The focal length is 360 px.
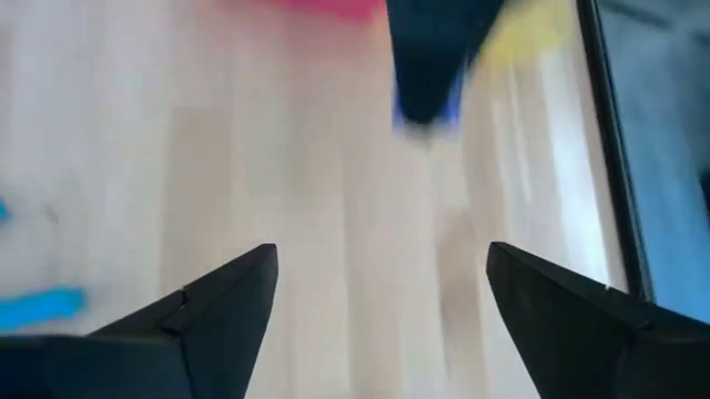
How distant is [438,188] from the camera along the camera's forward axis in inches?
14.24

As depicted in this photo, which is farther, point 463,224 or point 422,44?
point 463,224

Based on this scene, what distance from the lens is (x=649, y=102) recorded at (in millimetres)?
2141

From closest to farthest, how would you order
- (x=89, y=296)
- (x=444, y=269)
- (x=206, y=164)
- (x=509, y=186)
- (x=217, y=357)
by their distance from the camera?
(x=217, y=357)
(x=89, y=296)
(x=206, y=164)
(x=444, y=269)
(x=509, y=186)

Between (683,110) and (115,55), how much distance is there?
3084 mm

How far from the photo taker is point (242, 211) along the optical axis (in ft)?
0.921

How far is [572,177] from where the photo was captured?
0.449 meters

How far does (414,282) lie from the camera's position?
330 millimetres

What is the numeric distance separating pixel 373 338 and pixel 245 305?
0.245 m

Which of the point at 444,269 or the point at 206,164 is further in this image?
the point at 444,269

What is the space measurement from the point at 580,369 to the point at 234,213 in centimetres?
25.0

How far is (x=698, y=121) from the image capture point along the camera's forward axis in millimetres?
2320

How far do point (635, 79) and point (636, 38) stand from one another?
1.030 feet

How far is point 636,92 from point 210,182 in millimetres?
2630

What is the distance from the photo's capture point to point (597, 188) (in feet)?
1.526

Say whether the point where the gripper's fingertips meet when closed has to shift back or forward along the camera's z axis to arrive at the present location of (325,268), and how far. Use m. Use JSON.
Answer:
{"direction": "forward", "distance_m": 0.190}

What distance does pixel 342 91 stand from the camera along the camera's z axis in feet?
1.109

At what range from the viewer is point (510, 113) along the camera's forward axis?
1.397ft

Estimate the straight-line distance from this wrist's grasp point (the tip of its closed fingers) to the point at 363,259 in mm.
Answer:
208

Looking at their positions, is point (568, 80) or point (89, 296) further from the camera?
point (568, 80)

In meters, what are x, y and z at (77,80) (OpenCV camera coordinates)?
(-0.195, -0.084, 0.252)

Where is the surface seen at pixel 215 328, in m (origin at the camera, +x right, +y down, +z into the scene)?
(-0.026, 0.025, 0.069)

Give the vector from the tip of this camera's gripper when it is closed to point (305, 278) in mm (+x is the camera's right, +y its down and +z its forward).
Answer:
(-49, 46, 181)

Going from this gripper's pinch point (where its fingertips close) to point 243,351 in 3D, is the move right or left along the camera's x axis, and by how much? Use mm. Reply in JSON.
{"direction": "left", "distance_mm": 36}

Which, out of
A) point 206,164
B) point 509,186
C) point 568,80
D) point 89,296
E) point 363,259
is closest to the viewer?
point 89,296

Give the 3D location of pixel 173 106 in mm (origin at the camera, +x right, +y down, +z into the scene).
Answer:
(-138, -70, 275)

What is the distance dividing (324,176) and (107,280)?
0.574 feet
